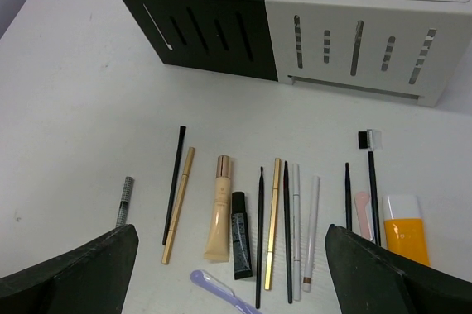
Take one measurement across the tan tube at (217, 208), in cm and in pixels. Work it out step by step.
Actual span ~ 12.2 cm
Endpoints: (216, 261), (218, 159)
Span in pixels = sqrt((218 - 216)**2 + (261 - 159)**2) = 102 px
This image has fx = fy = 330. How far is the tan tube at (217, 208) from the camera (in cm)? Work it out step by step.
Depth = focal length * actual span / span in pixels = 330 * 12.2 / 102 = 39.5 cm
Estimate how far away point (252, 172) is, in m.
0.398
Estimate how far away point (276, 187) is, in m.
0.378
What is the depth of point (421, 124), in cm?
36.6
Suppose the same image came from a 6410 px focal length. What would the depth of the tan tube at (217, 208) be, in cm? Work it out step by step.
Depth = focal length * actual span / span in pixels = 6410 * 12.2 / 102 = 766.7 cm
